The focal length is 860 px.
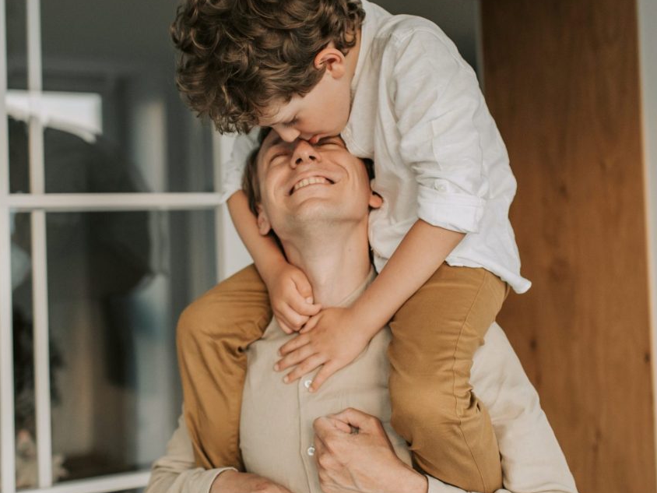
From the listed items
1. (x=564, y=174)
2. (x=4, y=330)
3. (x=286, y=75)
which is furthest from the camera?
(x=564, y=174)

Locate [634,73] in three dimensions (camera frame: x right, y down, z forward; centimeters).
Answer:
(90, -51, 248)

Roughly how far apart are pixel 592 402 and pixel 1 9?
2.05 m

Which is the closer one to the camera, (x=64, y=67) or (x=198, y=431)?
(x=198, y=431)

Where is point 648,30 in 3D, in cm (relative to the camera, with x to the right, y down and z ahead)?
(93, -62, 245)

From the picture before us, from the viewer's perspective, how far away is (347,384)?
1567mm

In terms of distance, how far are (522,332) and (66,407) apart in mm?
1554

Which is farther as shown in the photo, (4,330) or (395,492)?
(4,330)

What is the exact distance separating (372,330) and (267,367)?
271 mm

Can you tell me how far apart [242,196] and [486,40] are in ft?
5.80

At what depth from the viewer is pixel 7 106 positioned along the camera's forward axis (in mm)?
2257

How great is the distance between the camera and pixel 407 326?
4.65 feet

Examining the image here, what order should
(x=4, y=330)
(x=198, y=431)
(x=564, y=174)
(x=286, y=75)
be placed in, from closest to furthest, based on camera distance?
(x=286, y=75) → (x=198, y=431) → (x=4, y=330) → (x=564, y=174)

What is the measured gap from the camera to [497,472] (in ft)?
4.77

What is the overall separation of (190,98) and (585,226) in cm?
160

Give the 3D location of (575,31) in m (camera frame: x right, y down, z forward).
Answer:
(0.79, -0.68, 2.70)

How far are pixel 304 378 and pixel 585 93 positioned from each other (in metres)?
1.56

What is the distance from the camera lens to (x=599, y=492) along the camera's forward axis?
105 inches

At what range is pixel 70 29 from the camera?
2330 mm

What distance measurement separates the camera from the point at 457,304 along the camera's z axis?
4.58 ft

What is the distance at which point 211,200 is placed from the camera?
246cm

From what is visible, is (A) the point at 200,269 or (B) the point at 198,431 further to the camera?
(A) the point at 200,269

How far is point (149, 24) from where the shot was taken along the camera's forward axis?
2.41 m
